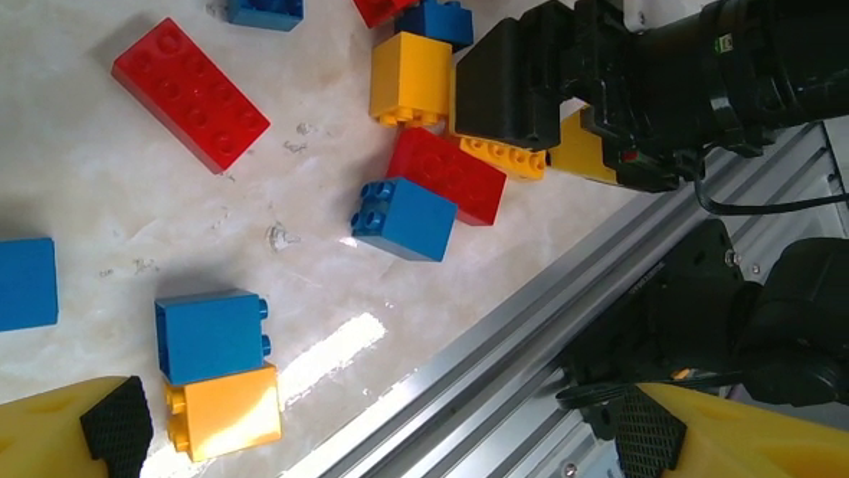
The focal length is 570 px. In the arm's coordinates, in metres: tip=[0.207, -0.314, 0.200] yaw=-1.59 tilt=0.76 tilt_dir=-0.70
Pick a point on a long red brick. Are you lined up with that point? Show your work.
Long red brick: at (190, 94)
Where the gripper would land if lowered straight down: (183, 324)
Error right in the image ≈ 0.001 m
Error up in the image ≈ 0.096 m
Image right, in the arm's axes = (cos(yaw), sin(yaw)) = (cos(-1.59), sin(-1.59)) = (-0.019, -1.000)
Image up, in the arm's axes = (-sin(yaw), cos(yaw)) = (1.000, -0.019)
Move = error right × image right + error up × image up = 0.001 × (-0.019, -1.000) + 0.096 × (1.000, -0.019) = (0.096, -0.003) m
Target = tip + move = (0.207, -0.314) + (0.096, -0.003) = (0.303, -0.317) m
Distance to move = √(0.096² + (-0.003)²) = 0.096 m
Lined up (within 0.02 m)? 0.096 ≥ 0.02, so no
